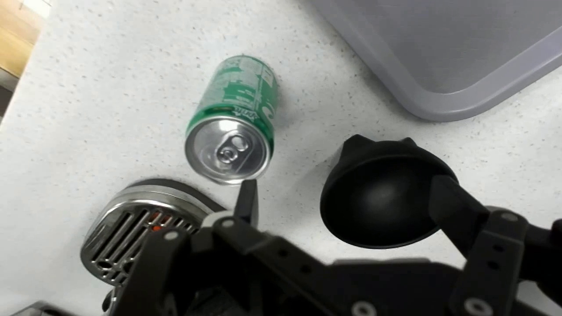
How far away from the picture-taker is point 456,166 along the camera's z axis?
337mm

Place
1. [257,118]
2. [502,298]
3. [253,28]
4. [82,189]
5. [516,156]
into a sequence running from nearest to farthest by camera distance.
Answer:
1. [502,298]
2. [257,118]
3. [253,28]
4. [516,156]
5. [82,189]

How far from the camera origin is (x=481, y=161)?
0.332m

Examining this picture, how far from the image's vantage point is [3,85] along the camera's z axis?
125.3 centimetres

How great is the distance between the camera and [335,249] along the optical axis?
43.0 cm

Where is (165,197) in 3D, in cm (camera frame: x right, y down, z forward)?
(-12.0, 4.4, 32.6)

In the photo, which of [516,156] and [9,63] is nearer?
[516,156]

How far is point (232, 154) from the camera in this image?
0.200 m

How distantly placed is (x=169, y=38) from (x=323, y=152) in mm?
177

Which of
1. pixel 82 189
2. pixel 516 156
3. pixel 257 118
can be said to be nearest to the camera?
pixel 257 118

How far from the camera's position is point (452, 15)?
0.798ft

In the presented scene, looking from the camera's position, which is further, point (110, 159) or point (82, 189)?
point (82, 189)

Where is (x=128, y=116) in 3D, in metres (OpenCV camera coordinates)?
(-0.149, -0.037, 0.307)

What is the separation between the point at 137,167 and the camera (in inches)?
13.68

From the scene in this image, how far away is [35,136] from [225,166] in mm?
246

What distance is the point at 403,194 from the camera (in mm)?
331

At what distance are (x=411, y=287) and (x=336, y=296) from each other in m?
0.024

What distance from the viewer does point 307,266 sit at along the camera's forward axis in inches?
3.33

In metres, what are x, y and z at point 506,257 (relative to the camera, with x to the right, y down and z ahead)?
(0.059, 0.027, 0.084)

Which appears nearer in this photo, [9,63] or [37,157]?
[37,157]

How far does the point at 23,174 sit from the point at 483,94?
0.472m

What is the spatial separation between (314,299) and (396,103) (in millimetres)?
252

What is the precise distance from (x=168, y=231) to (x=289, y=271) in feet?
0.159
